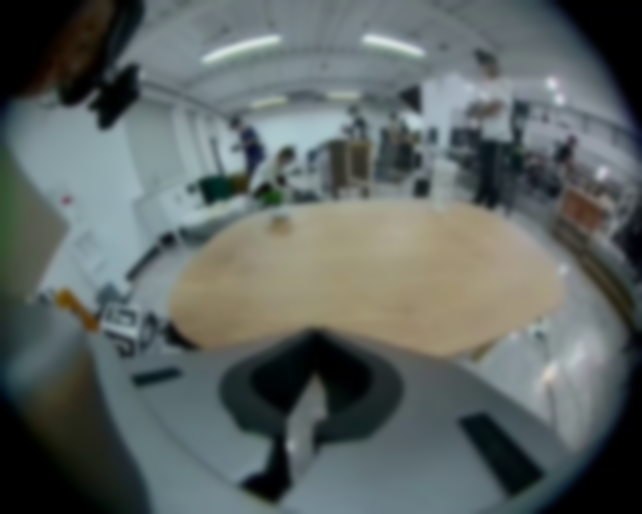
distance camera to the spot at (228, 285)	23.6 centimetres.
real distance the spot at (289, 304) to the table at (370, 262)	14.5 centimetres.
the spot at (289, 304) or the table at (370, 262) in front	The spot at (289, 304).
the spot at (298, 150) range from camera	421.3 centimetres.
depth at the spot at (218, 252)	33.3 centimetres.
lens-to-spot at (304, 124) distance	374.6 centimetres.
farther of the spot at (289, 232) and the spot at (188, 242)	The spot at (188, 242).
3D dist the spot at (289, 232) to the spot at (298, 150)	502.1 centimetres.
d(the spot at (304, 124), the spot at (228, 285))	524.5 centimetres.
